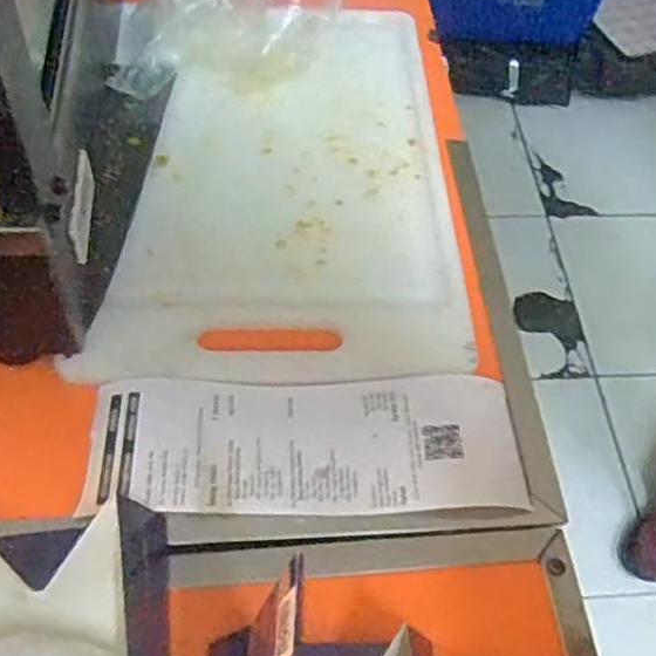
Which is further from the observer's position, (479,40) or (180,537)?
(479,40)

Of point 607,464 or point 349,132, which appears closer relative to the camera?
point 349,132

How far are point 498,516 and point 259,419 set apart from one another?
13.9 cm

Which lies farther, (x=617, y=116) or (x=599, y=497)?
(x=617, y=116)

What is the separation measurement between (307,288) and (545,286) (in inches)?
45.73

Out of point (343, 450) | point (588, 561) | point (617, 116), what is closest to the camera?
point (343, 450)

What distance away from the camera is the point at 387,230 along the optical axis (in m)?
0.504

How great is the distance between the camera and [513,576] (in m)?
0.398

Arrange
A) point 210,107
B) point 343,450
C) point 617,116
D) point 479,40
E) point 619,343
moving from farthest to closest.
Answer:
point 617,116 > point 479,40 > point 619,343 > point 210,107 > point 343,450

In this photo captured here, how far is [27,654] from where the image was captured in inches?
12.77

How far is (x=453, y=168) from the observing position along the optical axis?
1.803ft

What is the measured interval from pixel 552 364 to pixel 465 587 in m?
1.124

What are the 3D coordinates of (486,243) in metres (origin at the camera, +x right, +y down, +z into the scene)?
(0.108, -0.058, 0.520)

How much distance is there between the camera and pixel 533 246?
5.167 feet

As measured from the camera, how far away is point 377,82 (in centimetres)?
56.3

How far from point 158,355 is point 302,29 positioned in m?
0.276

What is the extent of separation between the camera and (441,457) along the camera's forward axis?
421 mm

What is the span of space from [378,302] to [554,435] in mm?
977

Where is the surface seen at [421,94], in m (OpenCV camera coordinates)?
(0.070, -0.175, 0.570)

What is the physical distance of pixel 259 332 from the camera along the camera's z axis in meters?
0.453

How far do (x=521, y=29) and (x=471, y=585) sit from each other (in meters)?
1.515

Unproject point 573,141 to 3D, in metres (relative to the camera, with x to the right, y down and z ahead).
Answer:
(0.579, -0.441, 1.800)

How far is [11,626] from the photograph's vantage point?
14.03 inches
